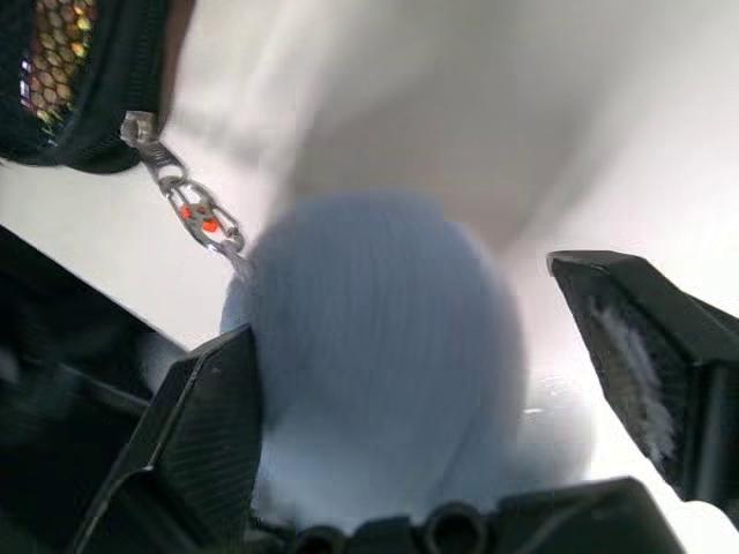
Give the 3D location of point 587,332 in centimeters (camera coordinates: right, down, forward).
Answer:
(4.2, 1.1, 8.6)

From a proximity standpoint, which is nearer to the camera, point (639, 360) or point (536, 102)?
point (639, 360)

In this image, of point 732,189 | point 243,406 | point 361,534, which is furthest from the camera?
point 732,189

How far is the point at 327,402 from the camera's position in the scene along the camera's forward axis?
0.089m

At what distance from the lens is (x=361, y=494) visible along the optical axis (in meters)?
0.086

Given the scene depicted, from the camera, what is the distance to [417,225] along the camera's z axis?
94 millimetres

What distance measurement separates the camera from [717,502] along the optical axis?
2.51 inches

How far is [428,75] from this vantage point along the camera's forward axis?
0.139 metres

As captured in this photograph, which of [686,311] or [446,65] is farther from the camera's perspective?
[446,65]

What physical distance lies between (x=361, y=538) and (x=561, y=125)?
0.402ft

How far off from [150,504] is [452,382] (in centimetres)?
5.3

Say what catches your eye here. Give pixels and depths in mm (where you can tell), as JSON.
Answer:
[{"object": "short metal chain", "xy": [189, 208]}, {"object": "pale blue fluffy ball", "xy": [381, 347], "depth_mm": 88}]

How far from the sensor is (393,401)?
0.286ft

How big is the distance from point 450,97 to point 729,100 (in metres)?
0.076

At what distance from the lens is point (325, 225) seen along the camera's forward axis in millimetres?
98

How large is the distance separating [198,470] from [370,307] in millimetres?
41

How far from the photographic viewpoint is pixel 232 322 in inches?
3.97

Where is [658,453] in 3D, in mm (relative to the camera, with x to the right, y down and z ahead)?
(46, 27, 70)
